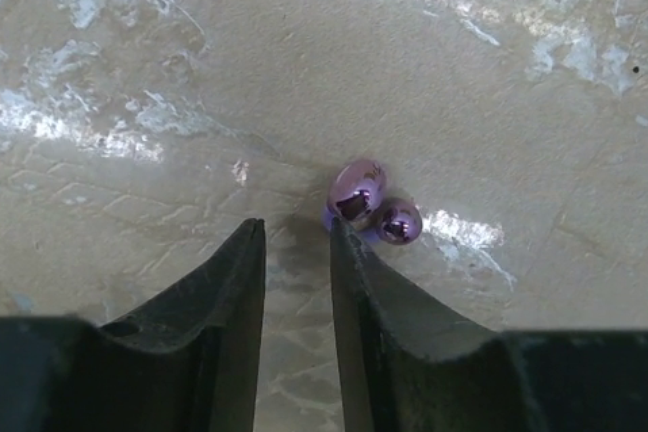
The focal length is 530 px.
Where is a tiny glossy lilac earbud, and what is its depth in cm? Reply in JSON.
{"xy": [397, 220], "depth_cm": 15.4}
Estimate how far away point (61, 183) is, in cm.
16.5
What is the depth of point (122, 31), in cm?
15.3
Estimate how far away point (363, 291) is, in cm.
9.2
